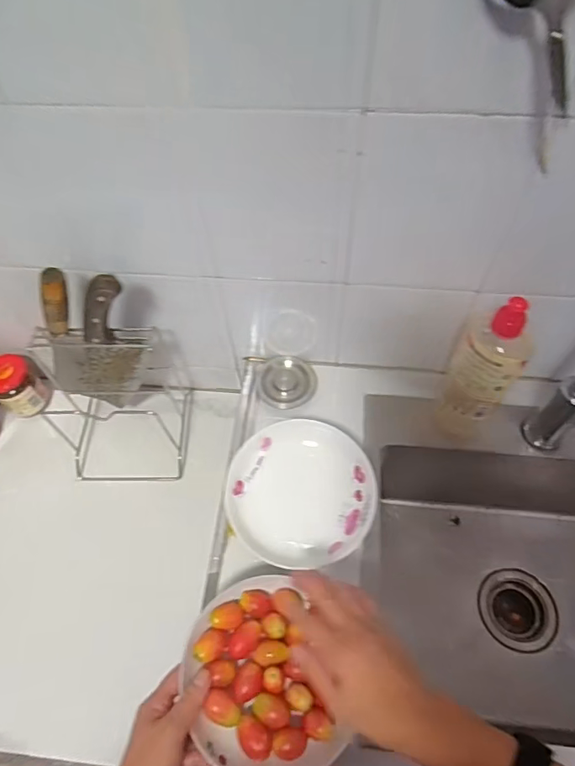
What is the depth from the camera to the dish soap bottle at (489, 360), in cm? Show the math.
Opposite edges: (520, 296), (449, 438)
Actual size across the view ≈ 18.3 cm
Apparent size = √((520 − 449)² + (438 − 296)²) = 159 px
Focal length ≈ 480 px
Distance = focal length × actual size ÷ apparent size = 480 × 18.3 ÷ 159 = 55.2 cm
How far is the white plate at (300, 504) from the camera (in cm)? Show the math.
Opposite edges: (224, 496), (377, 496)
Actual size across the view ≈ 18.4 cm
Apparent size = 377 − 224 = 153 px
Distance = focal length × actual size ÷ apparent size = 480 × 18.4 ÷ 153 = 57.7 cm
